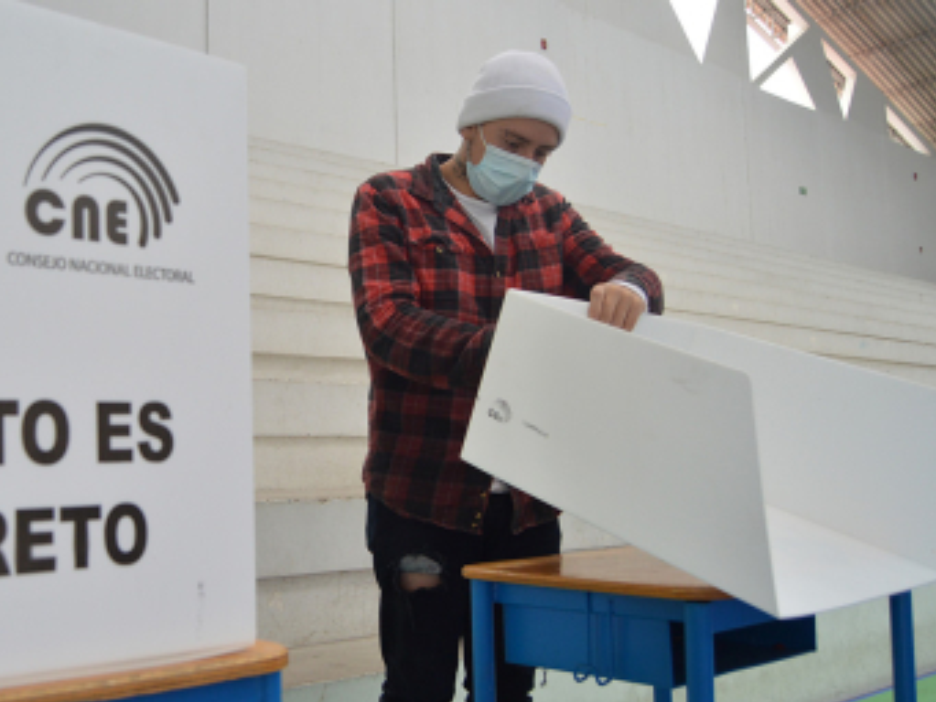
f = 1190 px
(1) The red and black plaid shirt — how wide is it in reality, in feet? Just the number.
Solution: 2.0
(2) How far apart, point to point, are the wooden table top @ x=599, y=574 and the red and black plaid shirt @ x=454, y=327, in feet? Just the number.
Solution: 1.7
